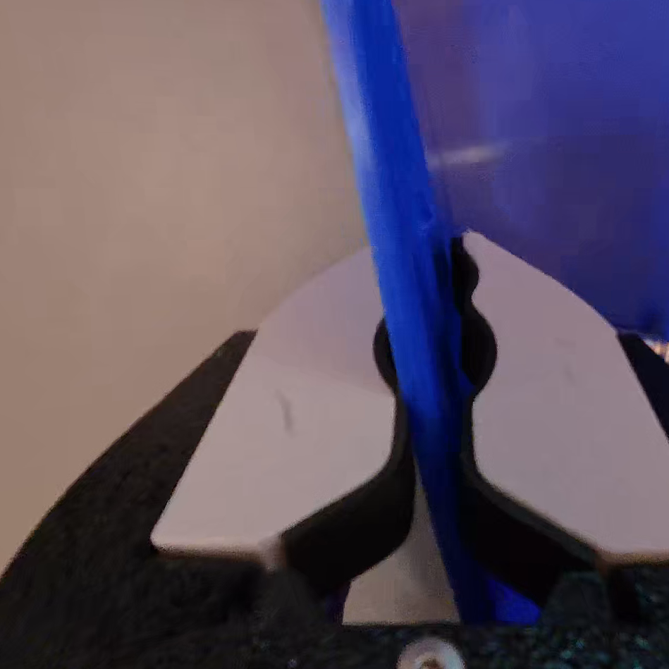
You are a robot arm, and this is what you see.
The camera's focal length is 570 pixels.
How far away does pixel (262, 403) sit from the point where this was shot in millimetres?
Answer: 85mm
What is the distance between the camera and pixel (552, 290) in millimetres?
Answer: 98mm
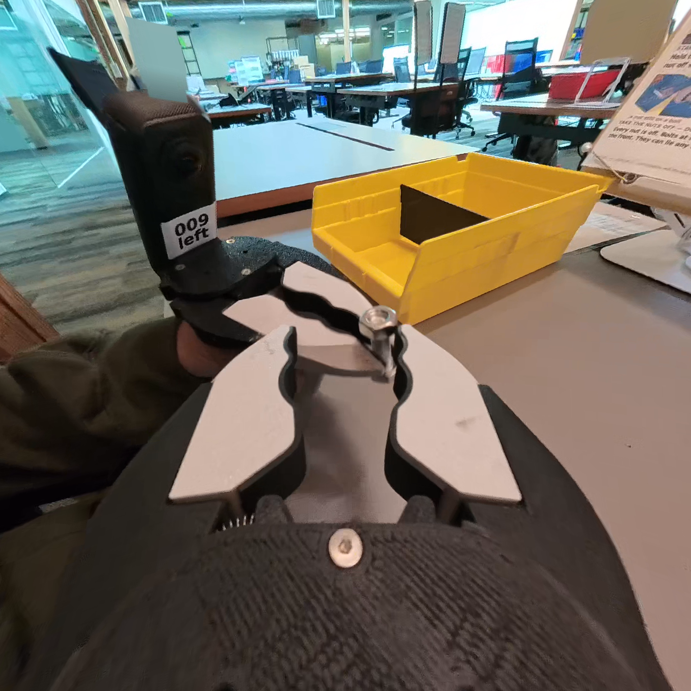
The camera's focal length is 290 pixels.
How far away does pixel (11, 422) sit from the point where this was shot in millimetres?
Answer: 197mm
What is the distance between the camera and pixel (92, 78) in millimetres?
Answer: 822mm
